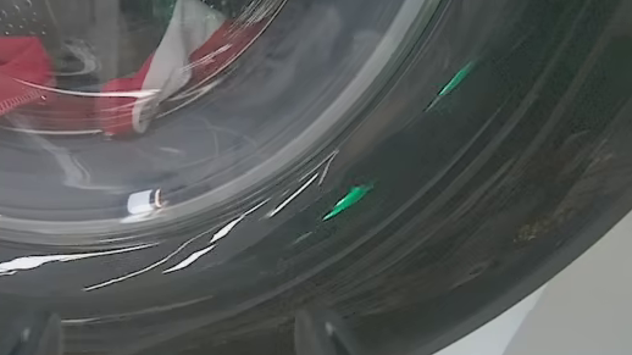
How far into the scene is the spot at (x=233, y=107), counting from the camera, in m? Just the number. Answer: 0.331
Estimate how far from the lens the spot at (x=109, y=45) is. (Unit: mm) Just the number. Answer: 338
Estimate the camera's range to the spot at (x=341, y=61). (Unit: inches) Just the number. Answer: 12.2
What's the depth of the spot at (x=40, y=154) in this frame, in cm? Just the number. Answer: 31.1
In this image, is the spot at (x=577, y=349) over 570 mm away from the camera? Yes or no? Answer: yes
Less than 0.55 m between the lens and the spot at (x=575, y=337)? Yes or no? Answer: no
